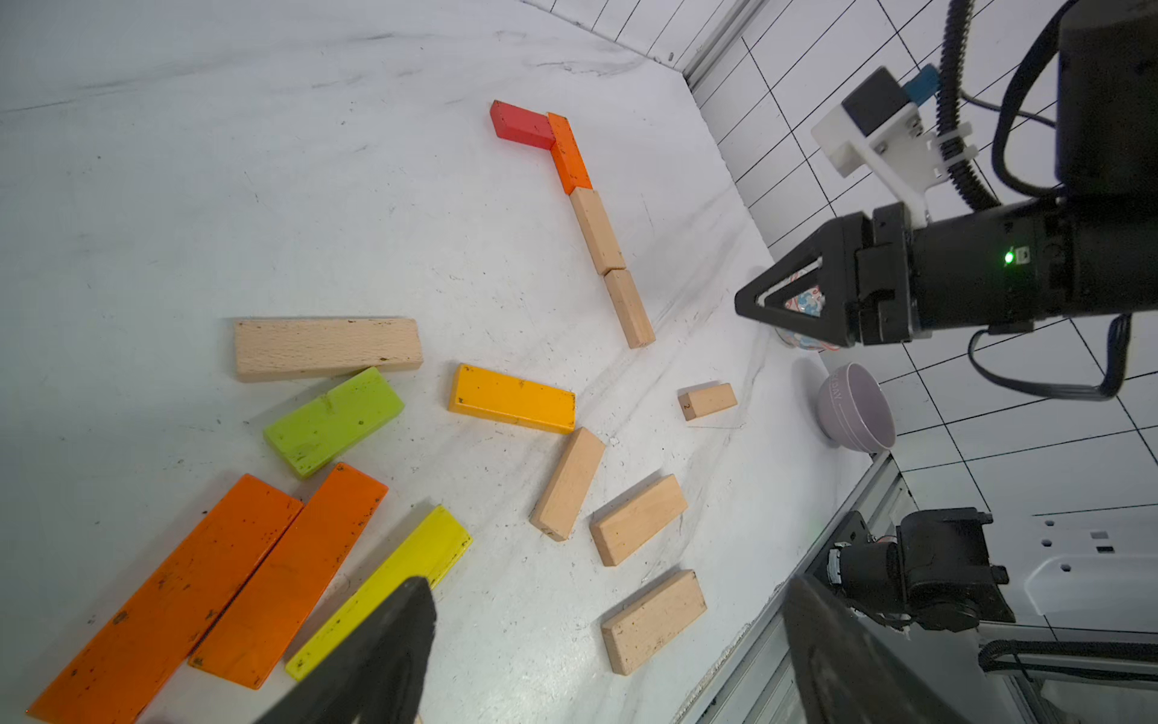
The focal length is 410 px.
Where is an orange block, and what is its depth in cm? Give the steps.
Position in the image: (564, 152)
Endpoints: (551, 113), (577, 186)
Size in pixels = sqrt((577 - 551)**2 + (186 - 113)**2) = 77 px
Real size ~ 8.6 cm
Depth = focal length * real size / size in pixels = 410 * 8.6 / 77 = 45.8 cm
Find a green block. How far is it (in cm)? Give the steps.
Position in the image: (332, 423)
Endpoints: (318, 397), (352, 446)
Size in pixels = sqrt((352 - 318)**2 + (446 - 397)**2) = 60 px
Real size ~ 3.0 cm
Depth = focal length * real size / size in pixels = 410 * 3.0 / 60 = 20.5 cm
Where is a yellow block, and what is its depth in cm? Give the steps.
Position in the image: (492, 396)
Endpoints: (454, 387), (574, 413)
Size in pixels = sqrt((574 - 454)**2 + (413 - 387)**2) = 123 px
Real size ~ 9.0 cm
Depth = focal length * real size / size in pixels = 410 * 9.0 / 123 = 30.0 cm
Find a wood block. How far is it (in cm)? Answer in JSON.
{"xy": [114, 677], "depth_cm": 15.0}
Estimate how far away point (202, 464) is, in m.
0.19
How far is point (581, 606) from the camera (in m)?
0.28
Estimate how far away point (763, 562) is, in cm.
40.1
